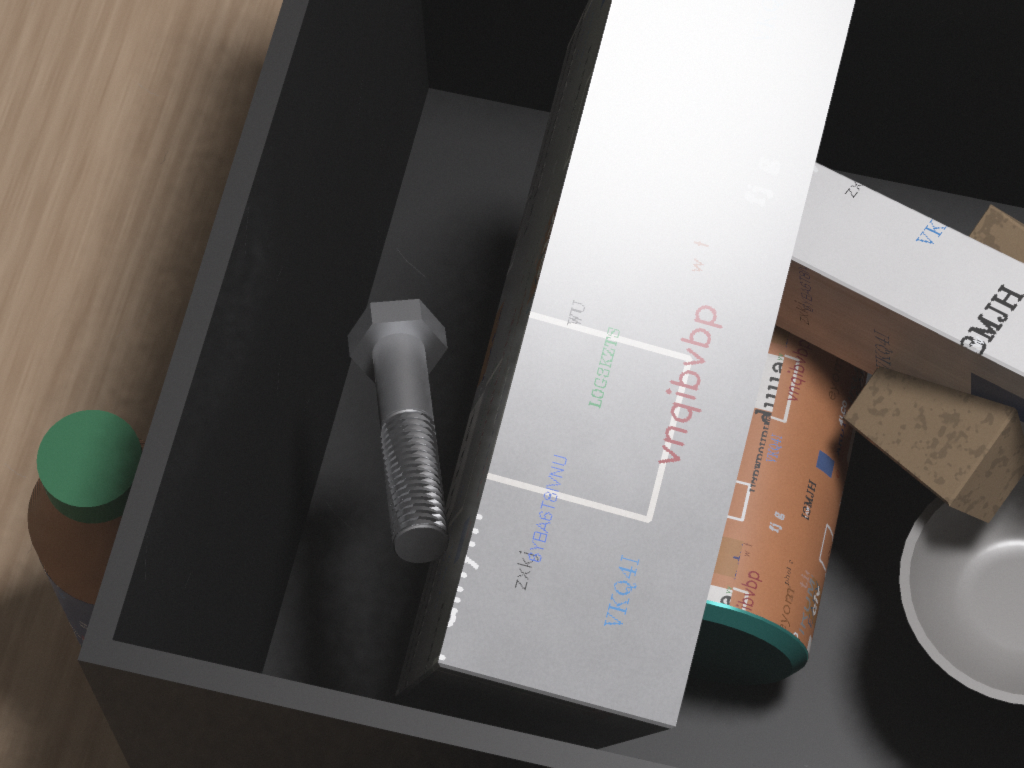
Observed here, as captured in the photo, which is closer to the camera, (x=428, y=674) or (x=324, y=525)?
(x=428, y=674)

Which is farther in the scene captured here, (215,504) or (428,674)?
(215,504)

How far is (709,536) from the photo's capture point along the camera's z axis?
726 mm

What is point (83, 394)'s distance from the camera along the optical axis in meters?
0.996

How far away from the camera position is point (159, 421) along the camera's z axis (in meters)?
0.752

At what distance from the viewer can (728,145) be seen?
74.3cm

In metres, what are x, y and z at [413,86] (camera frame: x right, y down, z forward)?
(-0.034, -0.102, 1.004)

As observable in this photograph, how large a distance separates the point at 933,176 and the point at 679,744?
220 millimetres

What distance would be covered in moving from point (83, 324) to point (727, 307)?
0.337 meters

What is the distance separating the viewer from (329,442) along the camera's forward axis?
0.984m

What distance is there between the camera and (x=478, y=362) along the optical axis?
0.995 m

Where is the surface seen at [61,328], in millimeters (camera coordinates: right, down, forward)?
(-155, -19, 1006)

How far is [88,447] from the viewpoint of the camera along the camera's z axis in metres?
0.835

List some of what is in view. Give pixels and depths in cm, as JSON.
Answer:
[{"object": "bolt", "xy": [406, 419], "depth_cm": 82.8}]

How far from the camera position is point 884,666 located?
949mm

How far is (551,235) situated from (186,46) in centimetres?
35.0

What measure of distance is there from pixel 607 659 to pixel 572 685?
0.011 metres

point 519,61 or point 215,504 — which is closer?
point 215,504
